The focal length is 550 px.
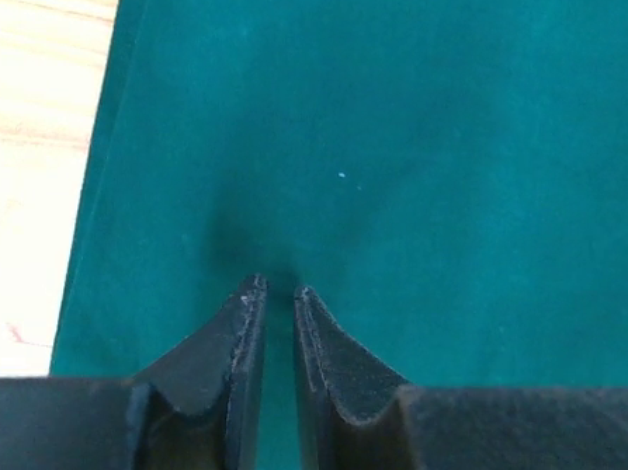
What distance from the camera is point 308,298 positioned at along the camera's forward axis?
0.13m

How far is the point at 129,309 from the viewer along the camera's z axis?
0.501 ft

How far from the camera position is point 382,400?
7.4 cm

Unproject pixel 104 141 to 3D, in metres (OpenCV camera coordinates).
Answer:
(-0.058, -0.026, 0.148)

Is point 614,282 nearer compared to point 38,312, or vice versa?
point 38,312

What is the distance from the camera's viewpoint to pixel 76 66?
0.478 feet

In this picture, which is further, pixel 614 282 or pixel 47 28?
pixel 614 282

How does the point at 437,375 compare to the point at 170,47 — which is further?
the point at 437,375

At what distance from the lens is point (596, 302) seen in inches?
6.83

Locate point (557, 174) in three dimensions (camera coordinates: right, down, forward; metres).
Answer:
(0.073, -0.018, 0.168)

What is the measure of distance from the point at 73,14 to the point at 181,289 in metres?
0.08

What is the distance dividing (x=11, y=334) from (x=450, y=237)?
0.425 ft

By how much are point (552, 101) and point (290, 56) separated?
0.08 meters

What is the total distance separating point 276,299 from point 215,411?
0.10 meters

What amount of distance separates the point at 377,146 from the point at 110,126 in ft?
0.25

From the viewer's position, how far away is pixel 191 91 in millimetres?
150

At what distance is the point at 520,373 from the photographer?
17.3 cm

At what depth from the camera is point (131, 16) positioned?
0.479 ft

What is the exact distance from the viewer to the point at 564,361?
174 mm

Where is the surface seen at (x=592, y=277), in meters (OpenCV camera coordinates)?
(0.085, 0.013, 0.173)

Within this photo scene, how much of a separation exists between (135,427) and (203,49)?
0.13 meters
